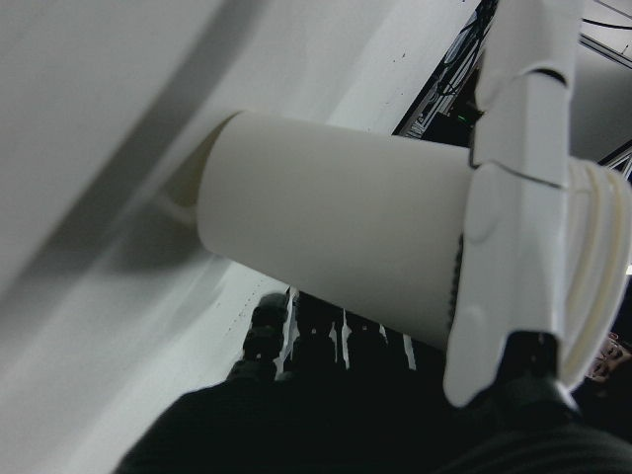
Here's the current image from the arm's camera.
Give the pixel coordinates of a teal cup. No teal cup in view, so I can't say.
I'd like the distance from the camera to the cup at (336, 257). About 5.3 in from the camera.
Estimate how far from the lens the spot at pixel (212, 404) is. Maybe 4.0 in.
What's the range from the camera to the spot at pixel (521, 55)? Roughly 3.7 in from the viewpoint.
